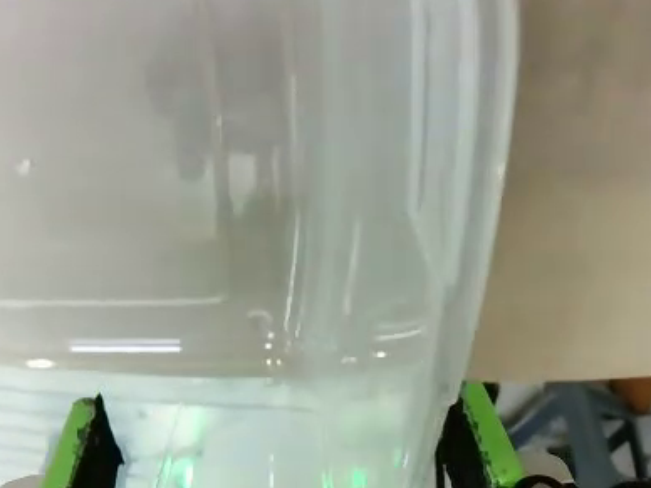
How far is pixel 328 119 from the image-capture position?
0.553 ft

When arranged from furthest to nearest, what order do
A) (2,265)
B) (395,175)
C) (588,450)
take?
(588,450)
(2,265)
(395,175)

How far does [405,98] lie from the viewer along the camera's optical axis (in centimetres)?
16.2

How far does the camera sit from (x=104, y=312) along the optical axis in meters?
0.208

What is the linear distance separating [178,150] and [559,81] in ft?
0.369

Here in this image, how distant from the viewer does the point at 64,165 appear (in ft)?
0.570

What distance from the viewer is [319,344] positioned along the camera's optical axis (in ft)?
0.685

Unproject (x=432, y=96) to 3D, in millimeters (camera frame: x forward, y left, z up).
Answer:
(161, -29, 40)

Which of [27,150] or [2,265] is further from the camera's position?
[2,265]

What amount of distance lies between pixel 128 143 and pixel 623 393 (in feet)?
5.503

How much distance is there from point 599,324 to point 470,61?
125 mm

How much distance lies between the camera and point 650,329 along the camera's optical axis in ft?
0.748

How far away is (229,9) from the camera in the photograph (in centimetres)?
14.9

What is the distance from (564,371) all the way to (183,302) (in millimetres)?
156

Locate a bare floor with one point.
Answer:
(630,116)

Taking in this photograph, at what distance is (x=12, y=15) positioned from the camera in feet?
0.474

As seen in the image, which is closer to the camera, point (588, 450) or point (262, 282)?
point (262, 282)

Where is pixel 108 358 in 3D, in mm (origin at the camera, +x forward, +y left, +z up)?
(212, 79, -42)
